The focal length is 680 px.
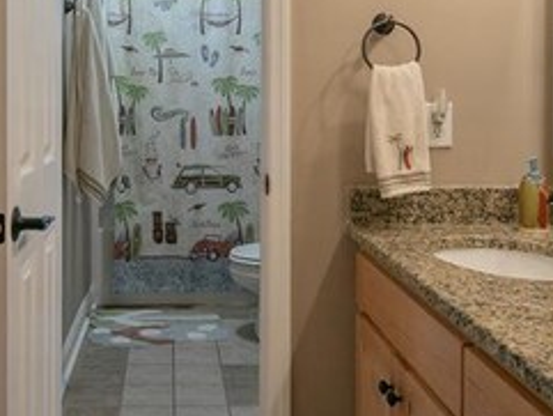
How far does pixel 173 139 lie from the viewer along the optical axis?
3.93 meters

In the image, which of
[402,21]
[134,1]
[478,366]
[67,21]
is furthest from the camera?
[134,1]

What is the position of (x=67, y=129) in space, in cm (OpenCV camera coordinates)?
(-89, -33, 278)

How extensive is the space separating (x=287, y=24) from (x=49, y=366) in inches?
43.5

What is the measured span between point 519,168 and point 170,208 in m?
2.30

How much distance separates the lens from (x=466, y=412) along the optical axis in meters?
1.31

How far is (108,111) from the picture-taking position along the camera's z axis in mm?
2886

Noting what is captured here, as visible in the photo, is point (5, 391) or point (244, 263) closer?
point (5, 391)

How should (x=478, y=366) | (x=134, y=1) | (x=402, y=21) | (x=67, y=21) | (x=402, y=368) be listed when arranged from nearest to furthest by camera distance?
(x=478, y=366)
(x=402, y=368)
(x=402, y=21)
(x=67, y=21)
(x=134, y=1)

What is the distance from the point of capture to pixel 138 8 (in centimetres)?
373

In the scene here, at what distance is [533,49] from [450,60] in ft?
0.80

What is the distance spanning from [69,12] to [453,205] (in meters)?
1.79

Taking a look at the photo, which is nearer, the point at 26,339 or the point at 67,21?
the point at 26,339

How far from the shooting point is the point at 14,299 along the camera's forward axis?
4.45 feet

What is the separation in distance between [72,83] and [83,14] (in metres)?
0.31

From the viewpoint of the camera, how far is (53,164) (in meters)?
1.71

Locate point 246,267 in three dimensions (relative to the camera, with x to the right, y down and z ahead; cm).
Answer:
(-16, 26, 325)

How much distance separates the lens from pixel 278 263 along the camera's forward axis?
1.98 meters

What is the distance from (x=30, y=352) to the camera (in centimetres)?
150

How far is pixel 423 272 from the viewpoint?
4.97ft

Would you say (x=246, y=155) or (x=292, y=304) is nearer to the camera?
(x=292, y=304)

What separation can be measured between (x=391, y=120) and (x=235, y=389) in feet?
4.86

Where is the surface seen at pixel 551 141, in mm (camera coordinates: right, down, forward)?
(771, -207, 2090)
